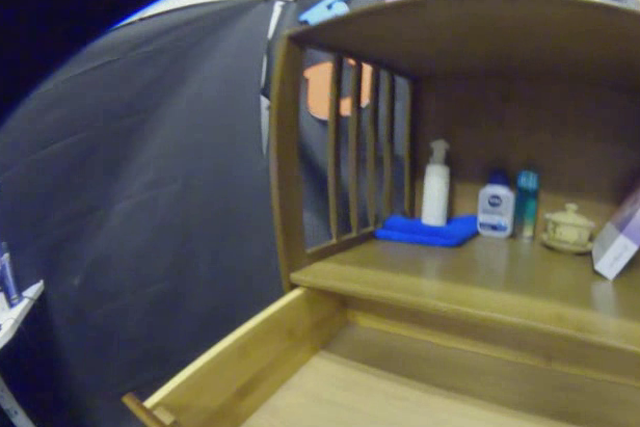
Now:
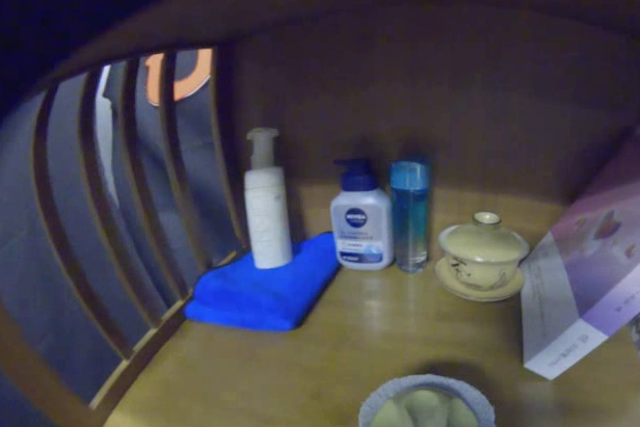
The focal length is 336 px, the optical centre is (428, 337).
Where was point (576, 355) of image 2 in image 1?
[623, 259]
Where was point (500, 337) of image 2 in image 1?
[579, 263]
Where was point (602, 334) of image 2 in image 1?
[634, 244]
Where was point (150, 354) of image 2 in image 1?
[349, 245]
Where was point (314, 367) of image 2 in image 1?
[473, 257]
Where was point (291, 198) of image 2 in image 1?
[451, 188]
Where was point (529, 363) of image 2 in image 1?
[597, 266]
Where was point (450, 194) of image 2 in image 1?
[549, 197]
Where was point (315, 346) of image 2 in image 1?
[472, 252]
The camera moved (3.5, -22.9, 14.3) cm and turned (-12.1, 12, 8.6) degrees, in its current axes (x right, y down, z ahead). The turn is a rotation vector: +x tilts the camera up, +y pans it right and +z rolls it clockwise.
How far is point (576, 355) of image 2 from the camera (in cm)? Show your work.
Match in image 1: (623, 259)
Lens distortion: too large to triangulate
Depth by eye ≈ 21.6 cm
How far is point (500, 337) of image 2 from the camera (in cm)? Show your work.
Match in image 1: (579, 263)
Lens distortion: too large to triangulate
Depth by eye ≈ 27.1 cm
